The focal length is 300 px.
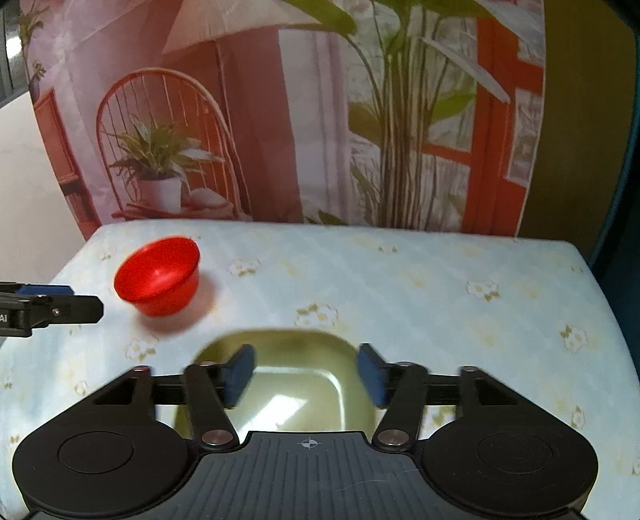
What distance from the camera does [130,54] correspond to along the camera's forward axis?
0.389 m

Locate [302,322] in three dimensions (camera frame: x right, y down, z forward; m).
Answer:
(-0.006, 0.046, 0.325)

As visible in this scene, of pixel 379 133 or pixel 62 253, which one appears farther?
pixel 62 253

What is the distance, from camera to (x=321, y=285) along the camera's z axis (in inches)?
14.39

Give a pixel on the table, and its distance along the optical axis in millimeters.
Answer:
(440, 288), 336 millimeters

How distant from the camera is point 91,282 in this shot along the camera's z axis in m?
0.429

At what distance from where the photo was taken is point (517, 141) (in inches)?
13.00

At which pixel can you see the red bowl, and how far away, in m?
[157, 275], 0.382 m

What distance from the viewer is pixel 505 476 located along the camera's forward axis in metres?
0.038

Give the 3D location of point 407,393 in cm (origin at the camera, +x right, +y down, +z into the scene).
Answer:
(2.8, 3.1, 7.5)

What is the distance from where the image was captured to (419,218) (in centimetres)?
48.1

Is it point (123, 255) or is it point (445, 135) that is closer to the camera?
point (445, 135)

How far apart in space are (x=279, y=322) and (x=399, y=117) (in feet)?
1.100

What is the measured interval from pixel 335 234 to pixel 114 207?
26.27 inches

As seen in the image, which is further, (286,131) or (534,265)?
(286,131)

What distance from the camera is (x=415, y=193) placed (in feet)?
1.497

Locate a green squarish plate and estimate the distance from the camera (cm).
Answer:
(296, 383), 25.6 cm

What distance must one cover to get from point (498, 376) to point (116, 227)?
0.743 meters

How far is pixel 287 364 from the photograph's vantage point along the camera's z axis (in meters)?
0.266

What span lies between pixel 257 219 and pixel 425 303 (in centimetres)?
40.4
